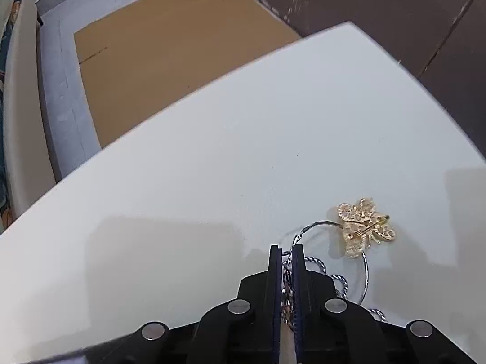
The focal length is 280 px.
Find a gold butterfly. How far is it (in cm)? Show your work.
Pixel: (364, 227)
Edges: (359, 201), (370, 245)
Span in pixels = √((370 − 359)² + (245 − 201)²) = 45 px
True span ≈ 2.7 cm
Depth = focal length × true span / span in pixels = 280 × 2.7 / 45 = 16.8 cm
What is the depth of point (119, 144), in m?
0.159
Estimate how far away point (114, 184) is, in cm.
15.0
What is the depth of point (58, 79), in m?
0.688
